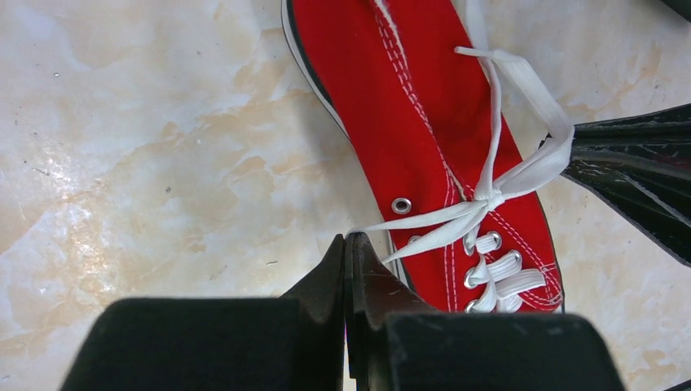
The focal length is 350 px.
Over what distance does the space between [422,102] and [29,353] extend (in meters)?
0.199

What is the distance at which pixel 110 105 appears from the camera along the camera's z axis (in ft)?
0.454

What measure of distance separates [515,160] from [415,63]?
2.62 inches

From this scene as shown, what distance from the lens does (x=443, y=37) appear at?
13.6 centimetres

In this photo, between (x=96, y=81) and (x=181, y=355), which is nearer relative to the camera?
(x=181, y=355)

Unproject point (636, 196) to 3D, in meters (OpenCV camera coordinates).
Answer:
(0.123, 0.000, 0.149)

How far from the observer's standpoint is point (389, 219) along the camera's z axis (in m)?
0.147

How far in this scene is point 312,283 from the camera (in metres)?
0.091

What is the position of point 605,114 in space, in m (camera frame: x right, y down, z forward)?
(0.156, -0.050, 0.213)

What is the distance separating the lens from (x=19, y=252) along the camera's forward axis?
0.464ft

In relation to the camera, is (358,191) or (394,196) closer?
(394,196)

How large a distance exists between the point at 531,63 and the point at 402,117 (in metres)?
0.104

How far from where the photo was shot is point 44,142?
0.135 meters

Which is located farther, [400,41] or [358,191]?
[358,191]

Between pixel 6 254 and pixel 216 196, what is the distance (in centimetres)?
8.3

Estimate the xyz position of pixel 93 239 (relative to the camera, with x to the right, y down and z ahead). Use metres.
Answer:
(-0.110, 0.018, 0.148)

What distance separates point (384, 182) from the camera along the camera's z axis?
0.142 m

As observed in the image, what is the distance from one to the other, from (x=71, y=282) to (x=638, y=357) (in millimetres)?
392

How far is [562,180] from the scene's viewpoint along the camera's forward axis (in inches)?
8.49

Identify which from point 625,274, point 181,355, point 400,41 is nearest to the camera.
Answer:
point 181,355

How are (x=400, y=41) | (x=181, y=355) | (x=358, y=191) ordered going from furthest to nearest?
(x=358, y=191)
(x=400, y=41)
(x=181, y=355)

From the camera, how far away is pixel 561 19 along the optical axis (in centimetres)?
18.8

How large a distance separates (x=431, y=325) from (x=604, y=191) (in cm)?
17.1
